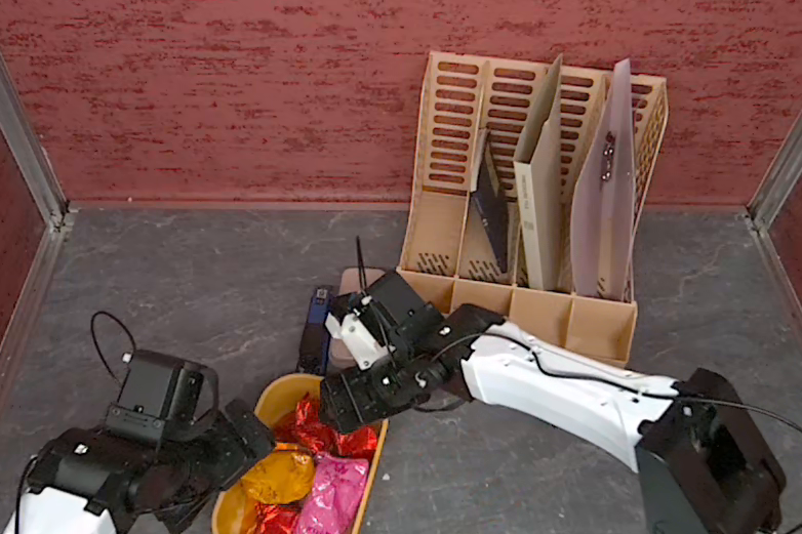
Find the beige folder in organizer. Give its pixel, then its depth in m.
(536, 161), 0.866 m
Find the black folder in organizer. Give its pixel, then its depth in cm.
(494, 207), 103.9 cm
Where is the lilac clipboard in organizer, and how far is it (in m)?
(603, 207), 1.192 m
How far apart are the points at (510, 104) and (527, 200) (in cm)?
26.0
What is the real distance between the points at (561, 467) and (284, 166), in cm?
62.9
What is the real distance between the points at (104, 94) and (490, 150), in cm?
58.0
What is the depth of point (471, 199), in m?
1.051
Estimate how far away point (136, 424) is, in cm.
60.8
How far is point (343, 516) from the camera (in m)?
0.840
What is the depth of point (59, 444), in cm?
55.6
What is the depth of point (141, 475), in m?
0.553
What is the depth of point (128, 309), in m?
1.101
